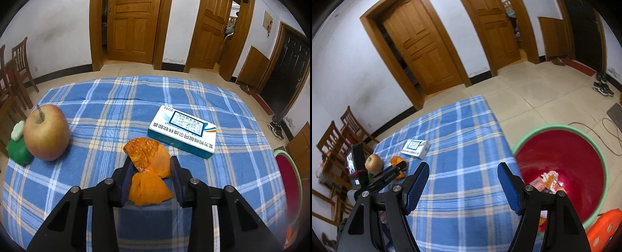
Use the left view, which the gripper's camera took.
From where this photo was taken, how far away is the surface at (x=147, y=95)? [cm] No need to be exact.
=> I'd say 21cm.
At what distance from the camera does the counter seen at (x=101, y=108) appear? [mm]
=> Roughly 181mm.
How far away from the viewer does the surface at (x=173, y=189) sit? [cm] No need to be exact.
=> The depth is 12cm.
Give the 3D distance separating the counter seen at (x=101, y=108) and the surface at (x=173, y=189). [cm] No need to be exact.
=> That's roughly 16cm.
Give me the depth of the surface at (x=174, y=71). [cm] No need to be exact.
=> The depth is 162cm.
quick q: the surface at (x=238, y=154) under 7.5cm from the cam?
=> nope
